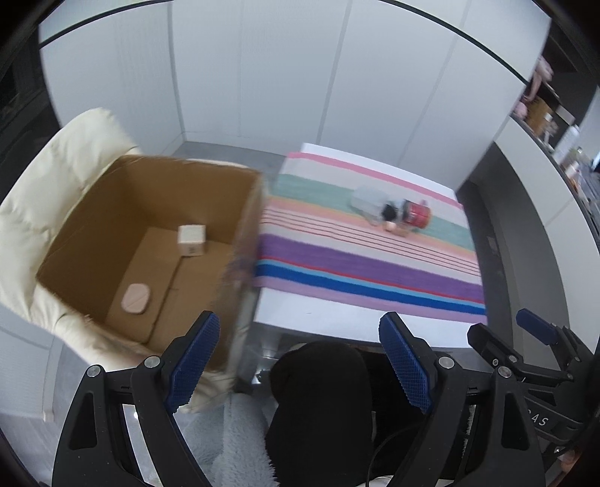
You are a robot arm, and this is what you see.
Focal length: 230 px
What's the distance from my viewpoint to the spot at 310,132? About 112.1 cm from the camera.
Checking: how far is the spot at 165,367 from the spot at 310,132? Somewhere around 126.9 cm.
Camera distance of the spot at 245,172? Its depth is about 31.9 cm.
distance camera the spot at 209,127 Looks like 119.3 cm.
